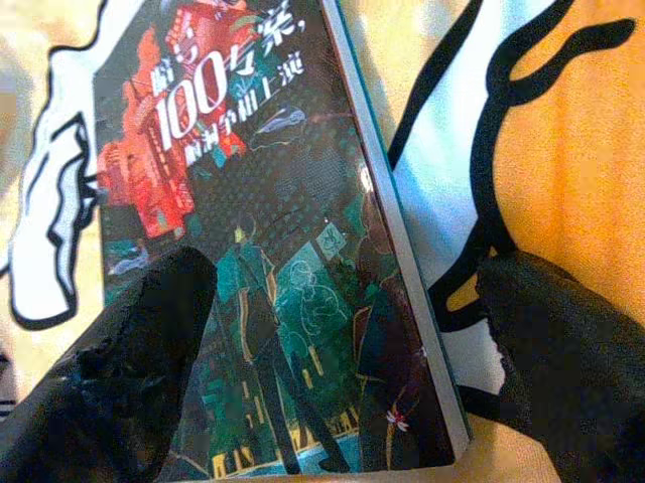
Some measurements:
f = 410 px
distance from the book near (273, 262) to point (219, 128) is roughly 58 mm
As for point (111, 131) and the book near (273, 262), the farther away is point (111, 131).
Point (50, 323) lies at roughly 211 mm from the camera.
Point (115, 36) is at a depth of 242 mm.
